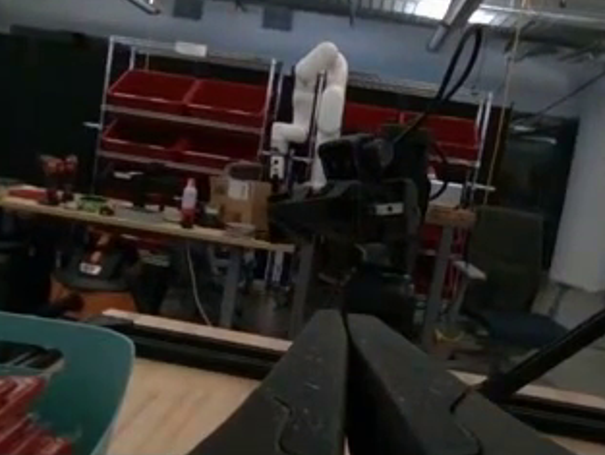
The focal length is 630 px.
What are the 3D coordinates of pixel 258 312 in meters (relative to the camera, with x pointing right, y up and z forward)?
(-0.229, -0.436, 3.208)

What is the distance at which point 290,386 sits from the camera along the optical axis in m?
0.075

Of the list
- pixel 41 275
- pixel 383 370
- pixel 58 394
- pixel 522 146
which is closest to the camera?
pixel 383 370

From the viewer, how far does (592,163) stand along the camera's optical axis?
4549 millimetres

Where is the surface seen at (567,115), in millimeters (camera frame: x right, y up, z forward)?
(1939, 821, 4611)

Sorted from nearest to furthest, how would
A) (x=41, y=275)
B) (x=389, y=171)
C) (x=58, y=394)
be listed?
(x=58, y=394)
(x=389, y=171)
(x=41, y=275)

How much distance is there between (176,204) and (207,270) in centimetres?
37.5

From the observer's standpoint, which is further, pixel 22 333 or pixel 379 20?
pixel 379 20

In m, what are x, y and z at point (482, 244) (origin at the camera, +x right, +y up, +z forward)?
(0.911, -0.089, 3.190)

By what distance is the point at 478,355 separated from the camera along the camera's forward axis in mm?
2971

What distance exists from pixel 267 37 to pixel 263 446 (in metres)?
5.005

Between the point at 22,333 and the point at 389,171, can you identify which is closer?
the point at 22,333

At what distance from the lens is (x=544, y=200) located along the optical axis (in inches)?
181.00

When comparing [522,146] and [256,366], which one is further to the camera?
[522,146]

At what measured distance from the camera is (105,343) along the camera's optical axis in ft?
1.649

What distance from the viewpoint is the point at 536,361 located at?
2.395ft

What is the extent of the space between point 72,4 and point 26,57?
36.34 inches

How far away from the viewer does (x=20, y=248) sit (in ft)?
9.713

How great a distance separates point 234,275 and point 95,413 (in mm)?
2416

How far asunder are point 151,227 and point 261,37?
8.484 ft

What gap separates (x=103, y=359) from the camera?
0.501 m

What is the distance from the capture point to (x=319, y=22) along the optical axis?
4.830 meters

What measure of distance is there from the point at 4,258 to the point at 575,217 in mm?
3771
